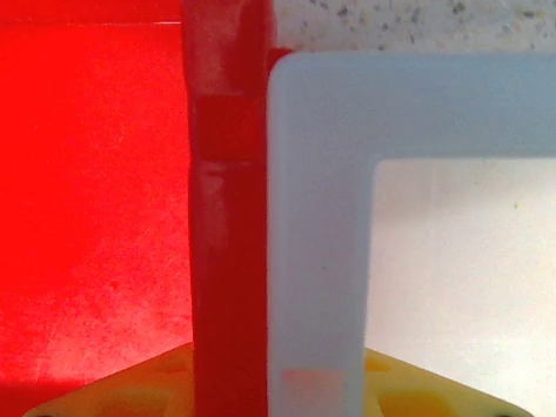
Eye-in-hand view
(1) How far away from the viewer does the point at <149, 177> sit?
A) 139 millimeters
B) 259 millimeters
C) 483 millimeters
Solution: A)
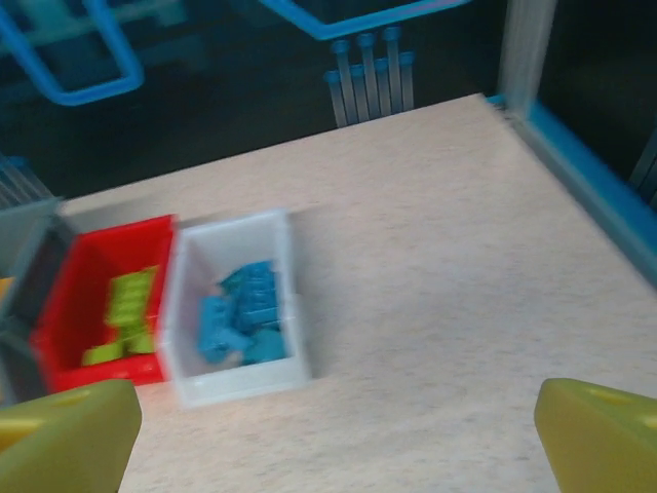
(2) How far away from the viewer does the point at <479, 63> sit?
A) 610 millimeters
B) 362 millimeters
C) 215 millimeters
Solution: A)
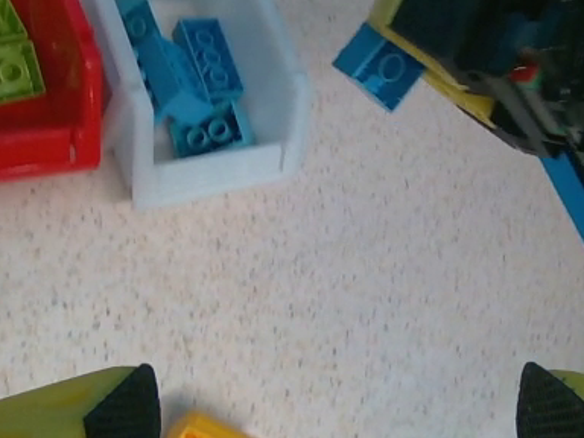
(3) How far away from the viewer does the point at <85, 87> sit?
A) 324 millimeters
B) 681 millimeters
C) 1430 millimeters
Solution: A)
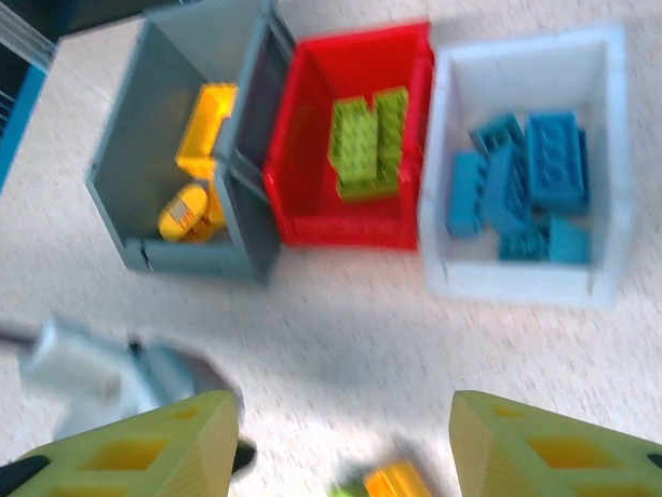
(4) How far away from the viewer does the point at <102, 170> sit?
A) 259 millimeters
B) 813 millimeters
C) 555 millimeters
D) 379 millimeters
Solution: D)
